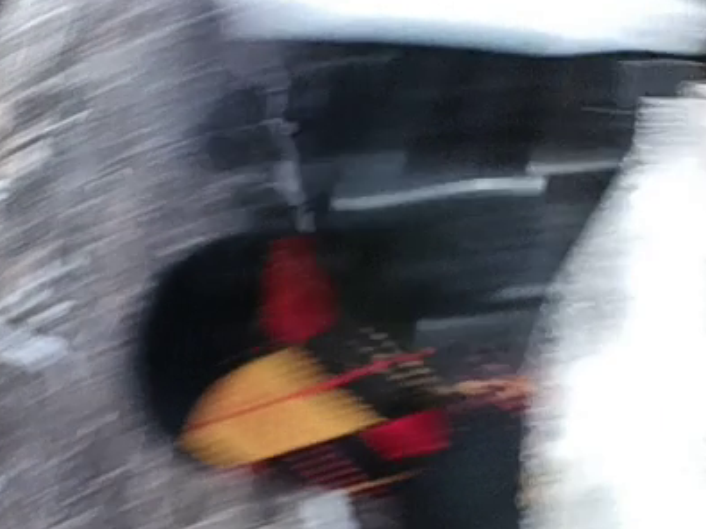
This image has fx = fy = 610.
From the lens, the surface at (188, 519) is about 0.175 metres away.
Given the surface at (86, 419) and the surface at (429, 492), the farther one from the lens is the surface at (86, 419).
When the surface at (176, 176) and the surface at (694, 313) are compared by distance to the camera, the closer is the surface at (694, 313).
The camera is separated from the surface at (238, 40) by 0.219 metres.
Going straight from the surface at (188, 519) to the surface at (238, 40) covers 0.170 metres.
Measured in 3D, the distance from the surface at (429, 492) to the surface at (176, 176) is 0.137 metres.
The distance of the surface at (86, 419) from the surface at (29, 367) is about 0.031 metres.
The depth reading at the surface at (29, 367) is 0.194 metres.
